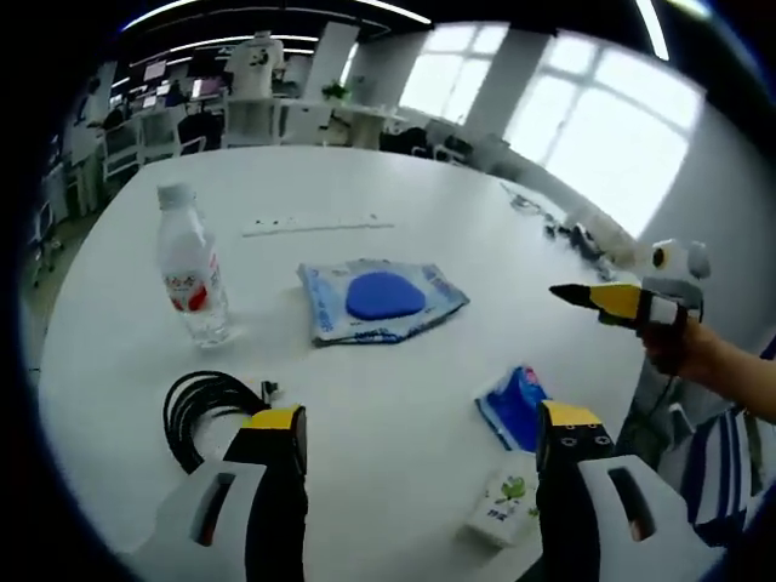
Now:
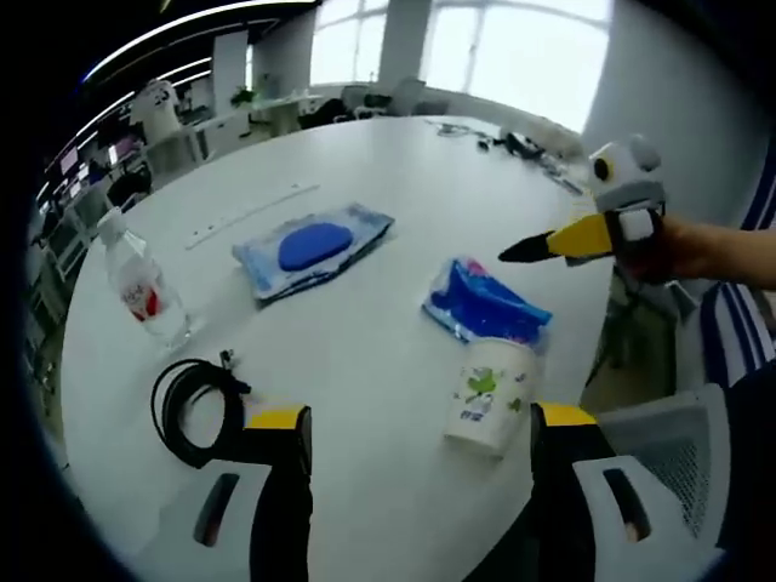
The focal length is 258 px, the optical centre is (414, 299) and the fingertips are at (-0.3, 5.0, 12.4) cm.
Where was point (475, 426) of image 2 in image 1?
[498, 524]
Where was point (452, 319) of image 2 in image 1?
[499, 419]
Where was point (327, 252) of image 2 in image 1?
[398, 312]
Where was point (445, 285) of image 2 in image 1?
[503, 387]
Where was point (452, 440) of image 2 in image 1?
[473, 530]
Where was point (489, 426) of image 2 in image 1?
[510, 526]
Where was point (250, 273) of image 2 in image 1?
[313, 303]
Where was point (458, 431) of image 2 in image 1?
[482, 524]
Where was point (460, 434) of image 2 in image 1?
[482, 528]
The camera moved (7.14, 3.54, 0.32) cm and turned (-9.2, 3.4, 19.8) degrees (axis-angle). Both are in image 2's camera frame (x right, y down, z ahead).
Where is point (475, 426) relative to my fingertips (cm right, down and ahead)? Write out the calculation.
In image 1: (498, 524)
Lens distortion: too large to triangulate
Depth ≈ 16.3 cm
Right of the camera ≈ 4.3 cm
Down from the camera ≈ 9.0 cm
From the fingertips = (right, down, depth) - fingertips = (4.3, 9.0, 16.3) - (-0.3, 5.0, 12.4) = (4.6, 4.0, 3.9) cm
Is that point where the fingertips would close? no
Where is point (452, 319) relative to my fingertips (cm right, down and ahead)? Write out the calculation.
In image 1: (499, 419)
Lens distortion: too large to triangulate
Depth ≈ 27.7 cm
Right of the camera = (x - centre x) × depth / focal length = (452 - 414) × 27.7 / 258 = 4.1 cm
Down from the camera = (y - centre y) × depth / focal length = (319 - 299) × 27.7 / 258 = 2.1 cm
From the fingertips = (right, down, depth) - fingertips = (4.1, 2.1, 27.7) - (-0.3, 5.0, 12.4) = (4.4, -2.9, 15.3) cm
Is that point where the fingertips would close? no
